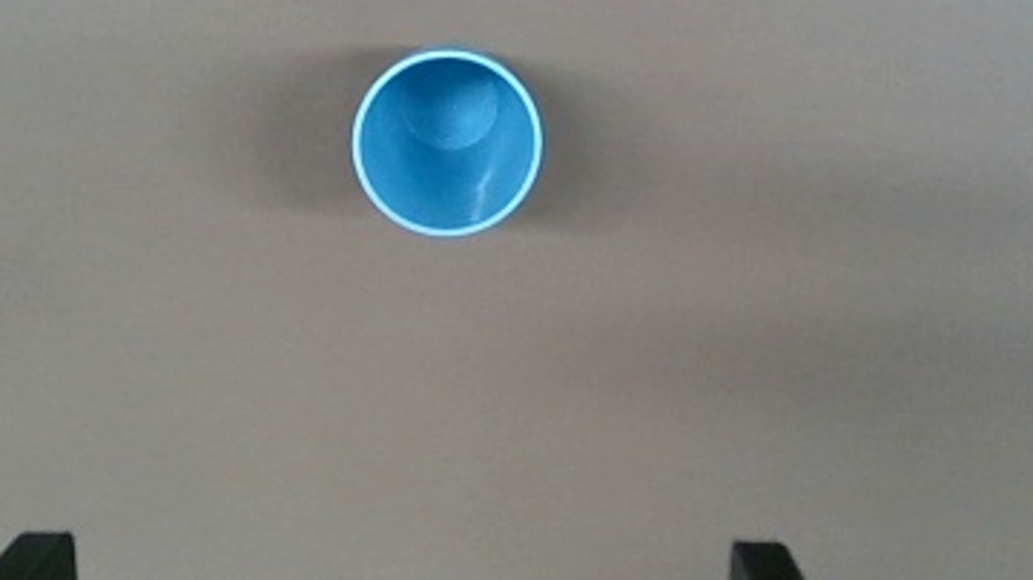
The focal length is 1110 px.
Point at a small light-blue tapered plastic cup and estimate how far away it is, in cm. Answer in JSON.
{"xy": [443, 127], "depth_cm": 56.2}
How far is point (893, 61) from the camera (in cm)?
56.0
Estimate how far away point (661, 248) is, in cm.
58.0
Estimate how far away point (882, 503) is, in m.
0.61
